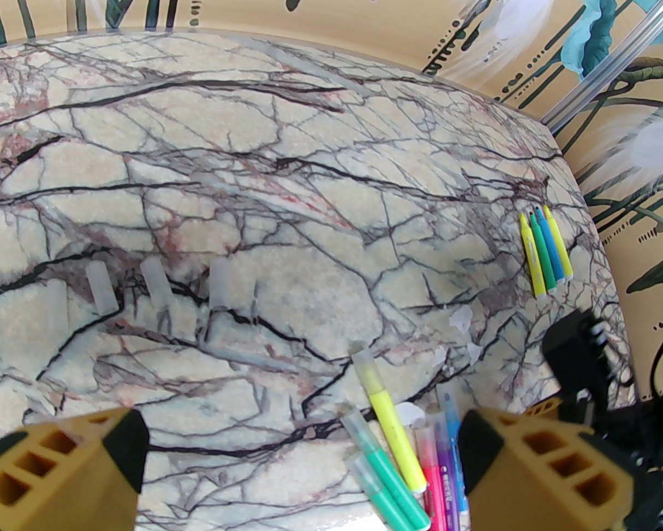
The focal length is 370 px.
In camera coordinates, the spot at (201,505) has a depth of 19.0cm.
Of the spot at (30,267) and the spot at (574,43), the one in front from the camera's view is the spot at (30,267).
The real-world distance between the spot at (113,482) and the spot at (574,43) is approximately 84.0cm.
